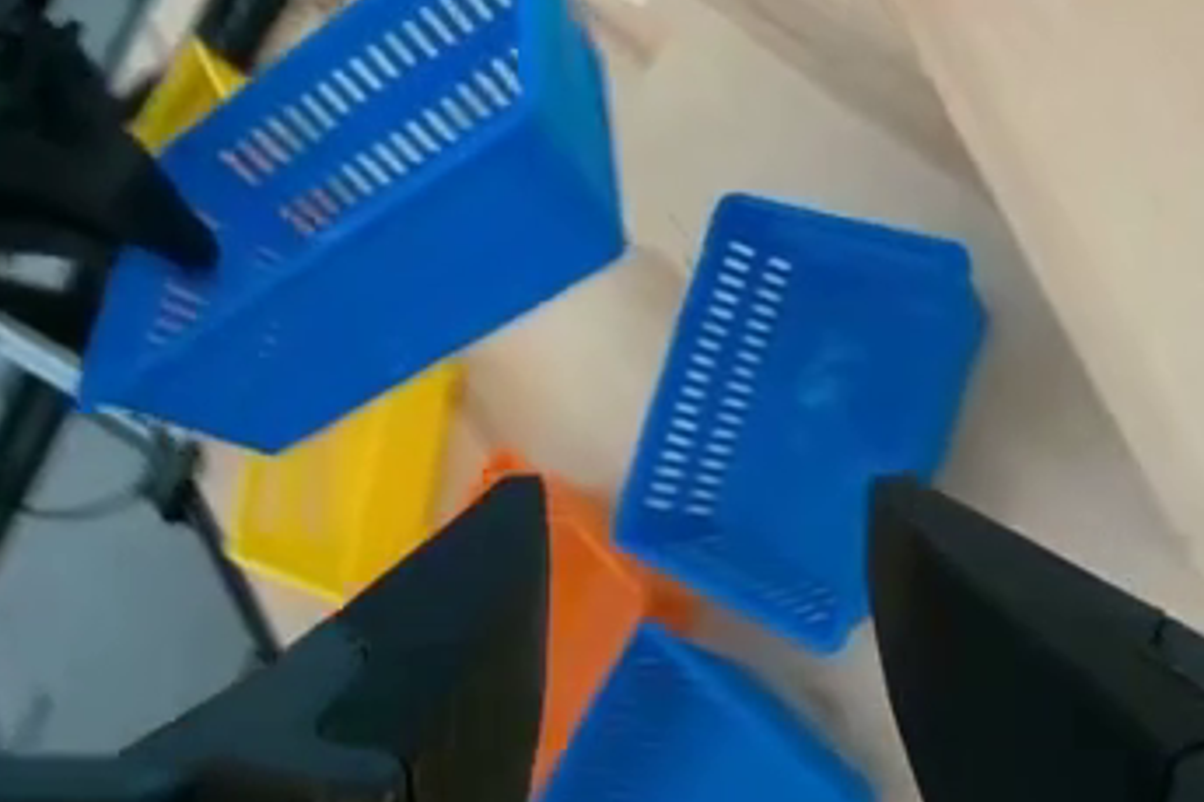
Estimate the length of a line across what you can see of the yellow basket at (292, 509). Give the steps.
Physical size ≈ 13.2 cm
Edge pixels: (231, 557), (441, 460)
Apparent size = √((441 − 231)² + (557 − 460)²) = 231 px
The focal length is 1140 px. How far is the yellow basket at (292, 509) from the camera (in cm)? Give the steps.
Distance from the camera = focal length × physical size / apparent size = 1140 × 13.2 / 231 = 65.1 cm
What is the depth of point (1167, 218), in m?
0.272
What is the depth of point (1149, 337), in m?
0.270
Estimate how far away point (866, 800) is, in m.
0.428
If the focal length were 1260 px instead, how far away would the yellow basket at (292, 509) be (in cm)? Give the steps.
Distance from the camera = focal length × physical size / apparent size = 1260 × 13.2 / 231 = 72.0 cm
